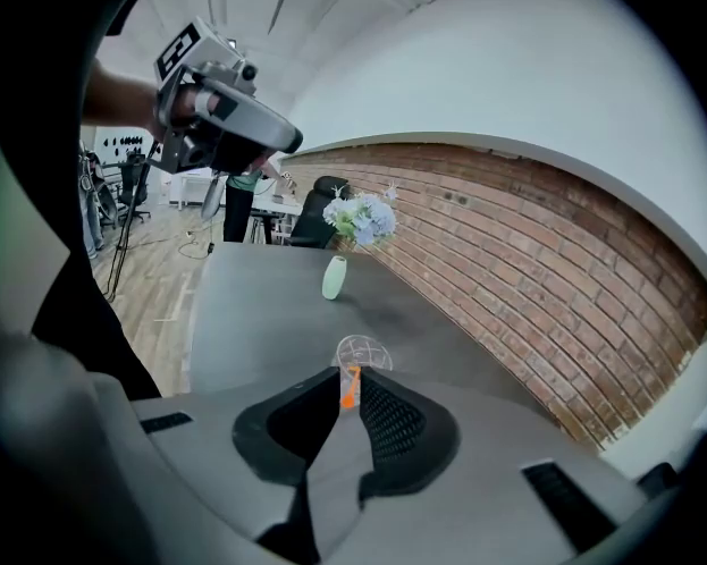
Find a light green vase. Give the pixel, then the depth in millimetres. Return JSON. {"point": [334, 279], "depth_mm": 473}
Along the viewing direction, how far away is pixel (215, 328), in millimetres? Return JSON. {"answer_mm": 277}
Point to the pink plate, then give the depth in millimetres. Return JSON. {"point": null, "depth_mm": null}
Can you tell if pixel (364, 441) is more than 400 mm away from the camera? Return JSON. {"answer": false}
